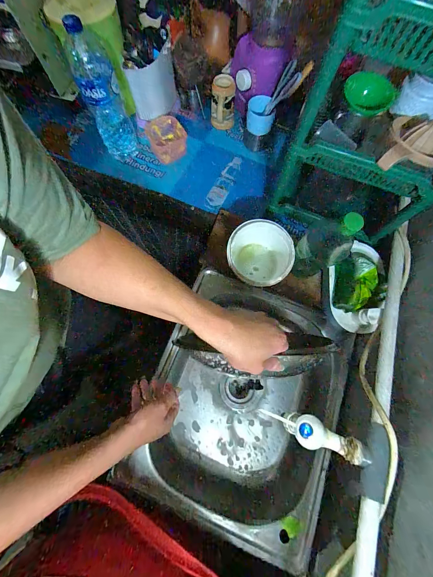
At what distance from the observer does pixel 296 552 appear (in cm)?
52.9

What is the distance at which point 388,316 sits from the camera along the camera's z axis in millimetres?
461

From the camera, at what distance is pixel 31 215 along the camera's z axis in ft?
0.818

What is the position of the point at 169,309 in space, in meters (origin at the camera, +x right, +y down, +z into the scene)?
(-0.061, 0.025, 0.346)

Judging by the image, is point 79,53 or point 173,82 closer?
point 79,53

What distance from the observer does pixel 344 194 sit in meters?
0.495

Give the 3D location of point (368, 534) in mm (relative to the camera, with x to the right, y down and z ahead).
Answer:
(193, 307, 362)

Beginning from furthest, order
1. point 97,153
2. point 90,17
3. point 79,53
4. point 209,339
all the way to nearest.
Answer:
point 97,153
point 90,17
point 79,53
point 209,339

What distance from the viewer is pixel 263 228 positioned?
0.541 metres

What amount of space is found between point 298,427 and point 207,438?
16.46 inches

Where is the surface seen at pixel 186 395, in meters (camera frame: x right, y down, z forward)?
(-0.080, 0.280, 0.737)

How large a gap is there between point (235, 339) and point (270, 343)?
5.3 centimetres

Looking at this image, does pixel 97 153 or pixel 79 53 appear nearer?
pixel 79 53

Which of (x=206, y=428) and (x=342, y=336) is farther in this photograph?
(x=206, y=428)

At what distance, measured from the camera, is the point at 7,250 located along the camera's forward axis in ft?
0.754

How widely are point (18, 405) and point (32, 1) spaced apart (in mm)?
840

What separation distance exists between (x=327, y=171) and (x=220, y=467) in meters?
0.720

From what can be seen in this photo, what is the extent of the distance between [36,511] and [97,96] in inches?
28.52

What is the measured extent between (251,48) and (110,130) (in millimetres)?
428

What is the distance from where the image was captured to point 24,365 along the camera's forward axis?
1.044 ft

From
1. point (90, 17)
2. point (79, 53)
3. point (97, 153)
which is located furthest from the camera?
point (97, 153)

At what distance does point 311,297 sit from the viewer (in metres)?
0.625

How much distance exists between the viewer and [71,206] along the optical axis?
0.288 metres
